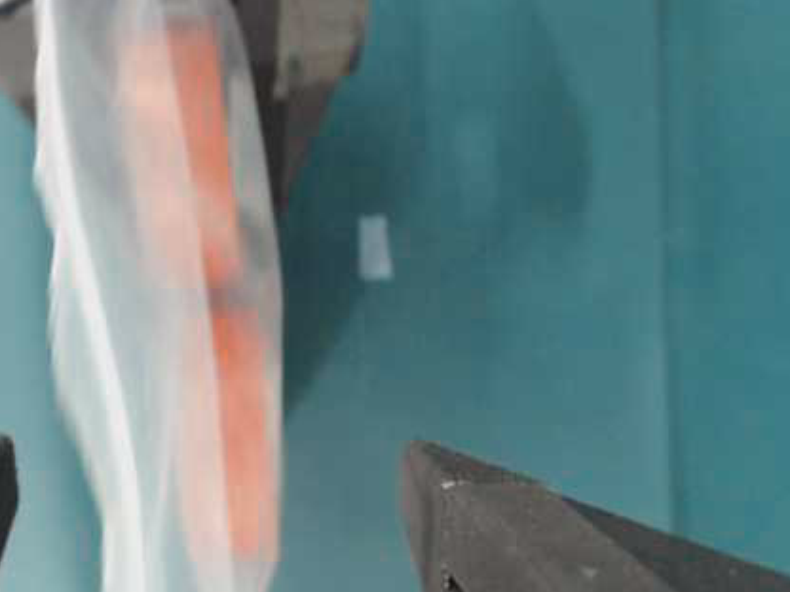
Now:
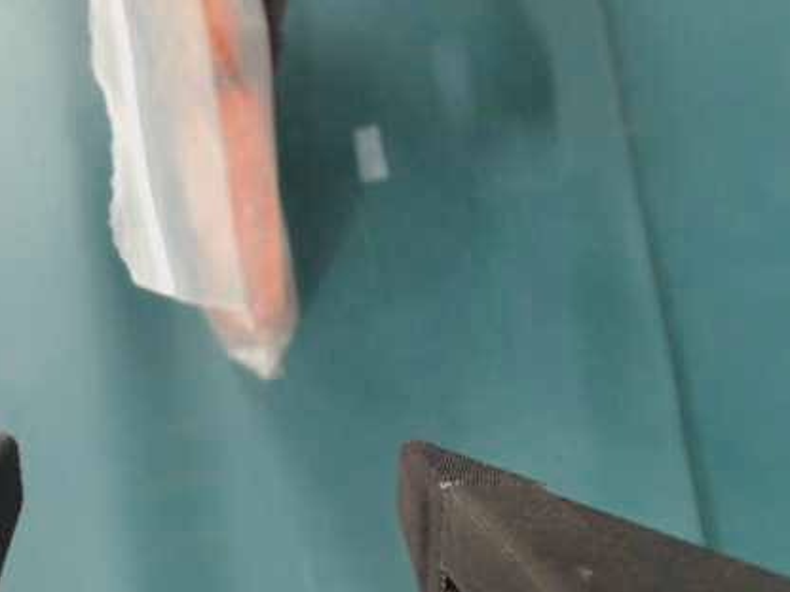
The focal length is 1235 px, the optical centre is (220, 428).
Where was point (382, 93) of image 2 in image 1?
[396, 174]
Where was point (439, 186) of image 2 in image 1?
[449, 287]
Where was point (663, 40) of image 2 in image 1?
[718, 132]
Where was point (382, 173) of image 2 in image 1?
[385, 271]
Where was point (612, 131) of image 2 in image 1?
[646, 236]
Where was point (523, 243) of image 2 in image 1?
[534, 356]
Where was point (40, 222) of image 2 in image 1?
[4, 300]
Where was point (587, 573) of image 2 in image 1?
on the gripper
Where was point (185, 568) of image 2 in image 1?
out of view
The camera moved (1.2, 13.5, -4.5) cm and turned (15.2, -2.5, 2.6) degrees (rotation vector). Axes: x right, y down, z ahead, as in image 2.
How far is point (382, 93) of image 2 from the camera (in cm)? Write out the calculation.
Match in image 1: (396, 174)
Lens distortion: small
With the camera's turn undone = (396, 174) rotated by (-15.2, 2.5, -2.6) degrees = (443, 496)
Shift in y = 496 - 93 = 403 px
Pixels from centre = 496 - 428 = 68 px
Depth = (focal length * move down - pixels from centre * move ahead) / shift = (1235 * 13.5 - 68 * (-4.5)) / 403 = (16672.5 - (-306)) / 403 = 16978.5 / 403 = 42.1 cm
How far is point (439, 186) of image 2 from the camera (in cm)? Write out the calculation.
Match in image 1: (449, 287)
Lens distortion: small
With the camera's turn undone = (449, 287) rotated by (-15.2, 2.5, -2.6) degrees = (507, 605)
Shift in y = 605 - 186 = 419 px
Pixels from centre = 605 - 428 = 177 px
Depth = (focal length * move down - pixels from centre * move ahead) / shift = (1235 * 13.5 - 177 * (-4.5)) / 419 = (16672.5 - (-796.5)) / 419 = 17469 / 419 = 41.7 cm
